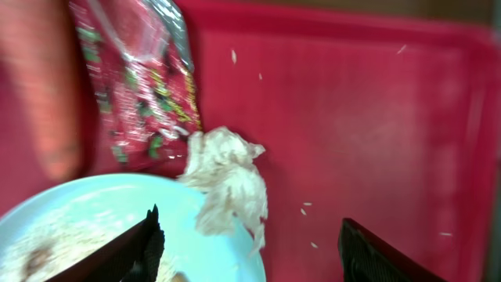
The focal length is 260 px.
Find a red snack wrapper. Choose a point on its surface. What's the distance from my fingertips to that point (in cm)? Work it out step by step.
Where the fingertips would meet: at (248, 231), depth ≈ 9.5 cm
Red snack wrapper: at (138, 86), depth ≈ 16.0 cm
Ahead = object depth - fingertip depth = 16.0 - 9.5 = 6.5 cm
Right of the fingertips ≈ -7.0 cm
Down from the fingertips ≈ -6.9 cm
Total distance = √(ahead² + right² + down²) = √(6.5² + (-7.0)² + (-6.9)²) = 11.8 cm
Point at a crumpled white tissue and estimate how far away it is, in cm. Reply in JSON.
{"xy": [227, 184], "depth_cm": 15.8}
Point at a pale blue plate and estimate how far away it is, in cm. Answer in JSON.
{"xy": [117, 197], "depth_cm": 16.7}
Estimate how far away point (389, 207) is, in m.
0.232
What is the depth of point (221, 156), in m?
0.160
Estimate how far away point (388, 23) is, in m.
0.192
